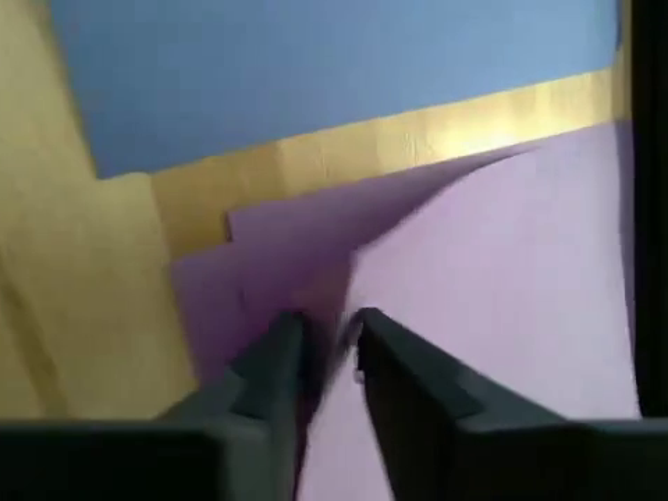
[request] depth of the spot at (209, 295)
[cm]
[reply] 13.8
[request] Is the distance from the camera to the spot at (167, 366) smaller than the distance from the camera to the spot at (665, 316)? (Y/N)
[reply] Y
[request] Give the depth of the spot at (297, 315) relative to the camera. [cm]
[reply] 10.0
